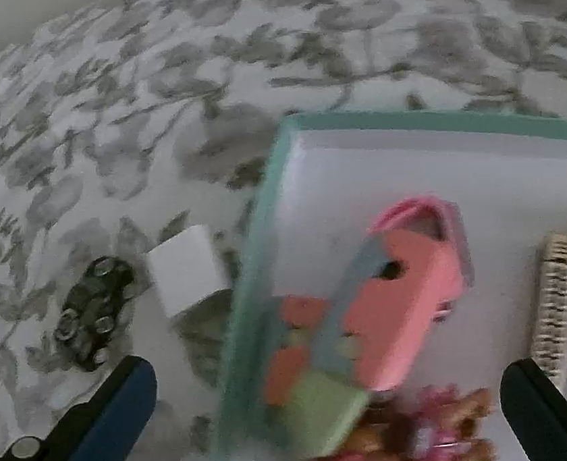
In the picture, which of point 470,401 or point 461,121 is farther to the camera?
point 461,121

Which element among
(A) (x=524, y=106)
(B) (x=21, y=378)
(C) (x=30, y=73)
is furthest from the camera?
(C) (x=30, y=73)

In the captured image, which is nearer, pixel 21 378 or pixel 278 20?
pixel 21 378

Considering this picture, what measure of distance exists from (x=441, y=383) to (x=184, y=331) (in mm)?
139

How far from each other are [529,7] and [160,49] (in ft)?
1.082

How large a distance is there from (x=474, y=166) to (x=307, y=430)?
0.164 metres

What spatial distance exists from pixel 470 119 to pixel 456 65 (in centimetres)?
7.4

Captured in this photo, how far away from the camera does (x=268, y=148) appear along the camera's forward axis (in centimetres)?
26.2

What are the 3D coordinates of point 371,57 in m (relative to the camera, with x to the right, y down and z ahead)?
(0.060, -0.122, 0.270)

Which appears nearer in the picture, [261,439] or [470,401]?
[470,401]

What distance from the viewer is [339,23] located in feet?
0.983

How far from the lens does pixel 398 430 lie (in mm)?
143

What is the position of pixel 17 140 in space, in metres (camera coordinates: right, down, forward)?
(-0.291, -0.097, 0.378)

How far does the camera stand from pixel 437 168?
0.220 metres

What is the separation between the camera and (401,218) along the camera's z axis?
0.649 feet

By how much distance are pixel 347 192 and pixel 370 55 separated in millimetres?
113

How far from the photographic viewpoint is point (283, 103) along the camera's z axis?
0.264m

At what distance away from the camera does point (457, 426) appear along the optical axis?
14.2cm

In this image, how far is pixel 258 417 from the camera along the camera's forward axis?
0.567 ft

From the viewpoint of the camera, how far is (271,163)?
0.715 feet

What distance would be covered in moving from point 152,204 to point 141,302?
6.8 centimetres

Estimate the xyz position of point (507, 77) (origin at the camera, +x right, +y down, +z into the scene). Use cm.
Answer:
(14.8, -10.5, 23.7)

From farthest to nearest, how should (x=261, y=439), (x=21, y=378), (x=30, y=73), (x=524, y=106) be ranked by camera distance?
1. (x=30, y=73)
2. (x=21, y=378)
3. (x=524, y=106)
4. (x=261, y=439)
